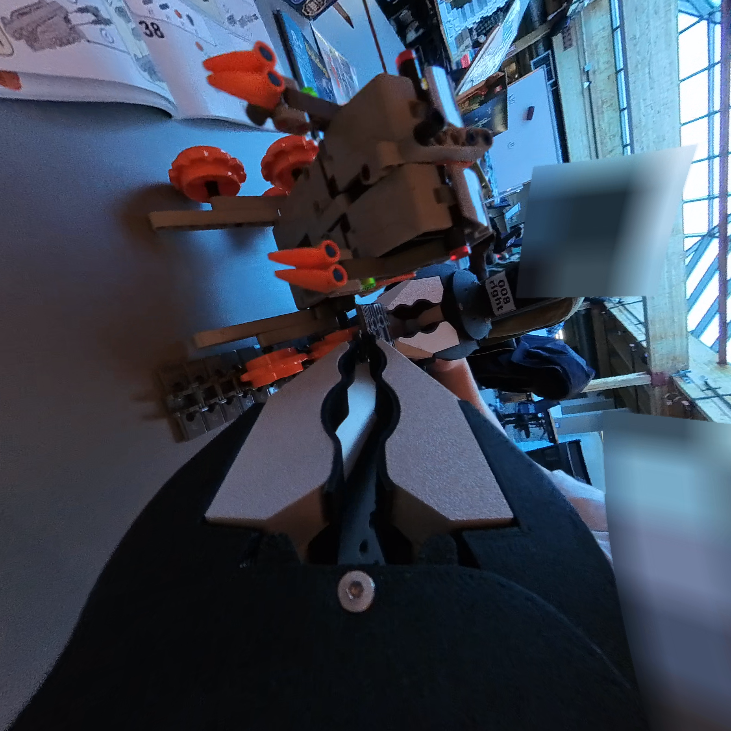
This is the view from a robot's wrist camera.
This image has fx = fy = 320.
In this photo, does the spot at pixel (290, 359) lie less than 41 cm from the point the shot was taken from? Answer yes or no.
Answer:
Yes
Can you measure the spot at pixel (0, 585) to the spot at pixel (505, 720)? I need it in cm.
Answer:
14.6 cm
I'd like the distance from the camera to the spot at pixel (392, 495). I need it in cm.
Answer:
7.0 cm or so.
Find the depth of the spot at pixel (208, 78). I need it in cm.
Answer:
Its depth is about 9.6 cm.
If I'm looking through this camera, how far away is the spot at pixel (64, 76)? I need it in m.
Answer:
Looks like 0.135 m.
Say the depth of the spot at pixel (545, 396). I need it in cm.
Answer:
It's 127.6 cm away.
